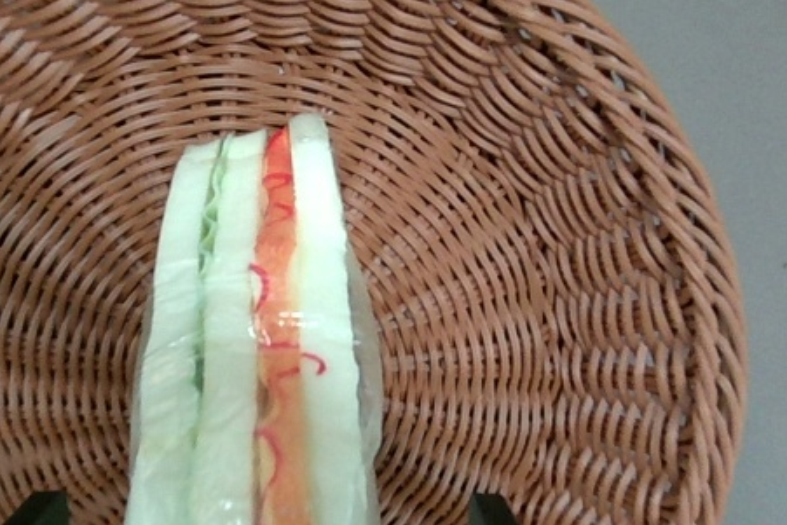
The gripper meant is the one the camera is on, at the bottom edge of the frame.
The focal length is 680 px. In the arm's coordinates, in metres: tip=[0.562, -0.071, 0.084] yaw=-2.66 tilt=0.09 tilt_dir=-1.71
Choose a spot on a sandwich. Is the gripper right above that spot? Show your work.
Sandwich: pixel (257, 436)
Where the gripper would land: (273, 504)
Gap right in the picture ≈ -0.002 m
Gap up in the picture ≈ 0.026 m
Picture right, in the arm's axes = (cos(yaw), sin(yaw)) = (cos(-2.66), sin(-2.66)) = (-0.886, -0.463)
Picture up, in the arm's axes = (-sin(yaw), cos(yaw)) = (0.463, -0.886)
Move = gap right × picture right + gap up × picture up = -0.002 × (-0.886, -0.463) + 0.026 × (0.463, -0.886) = (0.014, -0.022) m
Target = tip + move = (0.562, -0.071) + (0.014, -0.022) = (0.576, -0.093) m
Distance to move = √(0.014² + (-0.022)²) = 0.026 m
Lined up (within 0.02 m)? 0.026 ≥ 0.02, so no
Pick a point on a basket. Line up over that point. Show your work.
Basket: pixel (548, 245)
Where the gripper would land: (273, 504)
Gap right in the picture ≈ 0.094 m
Gap up in the picture ≈ 0.060 m
Picture right, in the arm's axes = (cos(yaw), sin(yaw)) = (cos(-2.66), sin(-2.66)) = (-0.886, -0.463)
Picture up, in the arm's axes = (-sin(yaw), cos(yaw)) = (0.463, -0.886)
Move = gap right × picture right + gap up × picture up = 0.094 × (-0.886, -0.463) + 0.060 × (0.463, -0.886) = (-0.056, -0.097) m
Target = tip + move = (0.562, -0.071) + (-0.056, -0.097) = (0.506, -0.168) m
Distance to move = √((-0.056)² + (-0.097)²) = 0.112 m
Lined up to begin with (within 0.02 m)? 0.112 ≥ 0.02, so no
